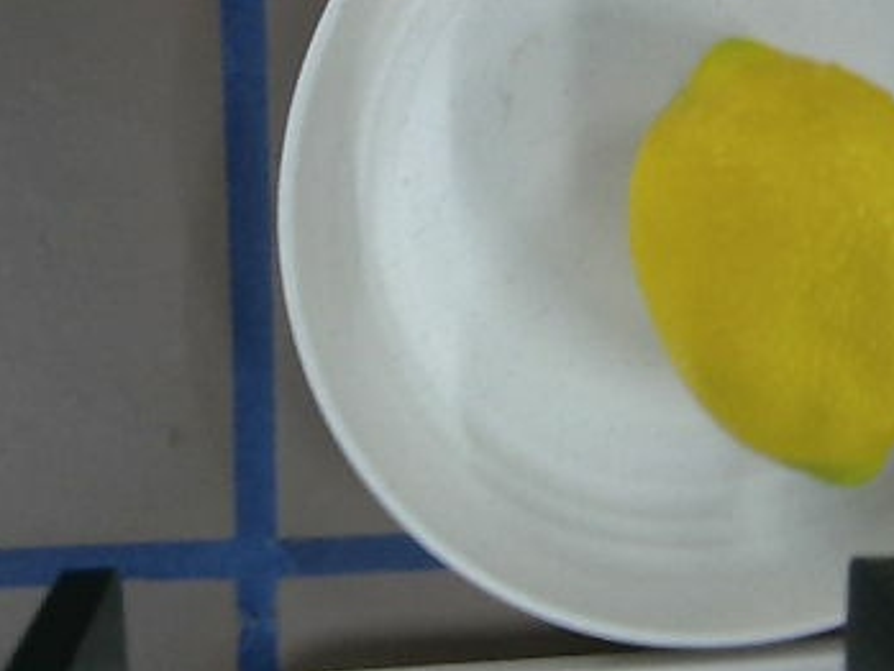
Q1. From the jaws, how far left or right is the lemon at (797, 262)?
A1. 63 millimeters right or so.

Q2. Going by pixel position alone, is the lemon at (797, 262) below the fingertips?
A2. Nope.

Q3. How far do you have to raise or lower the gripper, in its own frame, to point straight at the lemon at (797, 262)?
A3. Go 33 millimeters up.

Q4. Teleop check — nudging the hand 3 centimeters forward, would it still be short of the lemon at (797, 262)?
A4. yep

